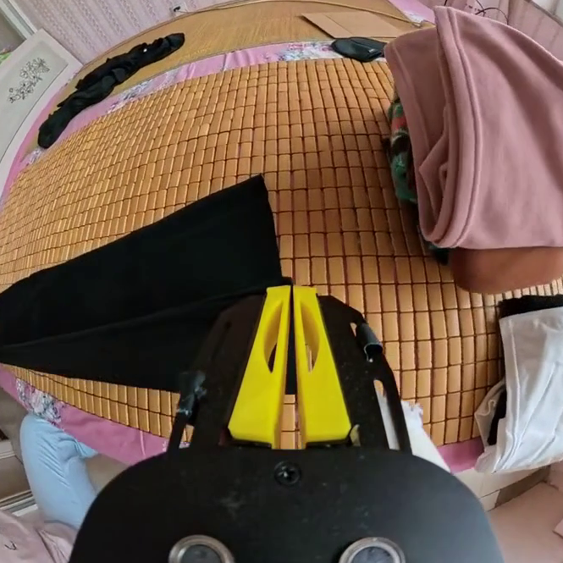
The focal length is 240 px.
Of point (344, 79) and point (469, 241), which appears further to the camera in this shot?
point (344, 79)

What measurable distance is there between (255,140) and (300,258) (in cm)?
22.0

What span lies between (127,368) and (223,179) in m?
0.320

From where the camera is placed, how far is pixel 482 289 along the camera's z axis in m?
0.179

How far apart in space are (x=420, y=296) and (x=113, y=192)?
1.812ft

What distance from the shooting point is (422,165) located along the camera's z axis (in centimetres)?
15.9

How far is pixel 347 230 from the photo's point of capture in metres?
0.293

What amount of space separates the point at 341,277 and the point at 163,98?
1.908 feet

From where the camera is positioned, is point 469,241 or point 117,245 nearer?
point 469,241

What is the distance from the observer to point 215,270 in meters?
0.305

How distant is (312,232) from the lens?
0.301m

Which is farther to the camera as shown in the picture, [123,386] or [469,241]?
[123,386]

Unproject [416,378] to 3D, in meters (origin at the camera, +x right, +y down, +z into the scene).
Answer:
(0.161, 0.116, 0.242)

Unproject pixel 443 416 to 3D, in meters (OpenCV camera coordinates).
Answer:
(0.199, 0.166, 0.222)

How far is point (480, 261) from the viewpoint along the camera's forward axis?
0.558 feet

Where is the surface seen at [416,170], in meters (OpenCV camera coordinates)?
(0.113, -0.094, 0.168)

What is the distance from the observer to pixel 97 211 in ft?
1.250

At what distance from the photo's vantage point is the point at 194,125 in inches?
15.17

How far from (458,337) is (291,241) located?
0.808ft

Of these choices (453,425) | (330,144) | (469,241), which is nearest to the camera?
(469,241)

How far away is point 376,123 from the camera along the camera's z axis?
328 mm

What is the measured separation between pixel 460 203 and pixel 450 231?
0.078 ft

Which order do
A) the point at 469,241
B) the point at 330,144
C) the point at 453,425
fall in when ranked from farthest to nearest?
the point at 330,144 > the point at 453,425 > the point at 469,241
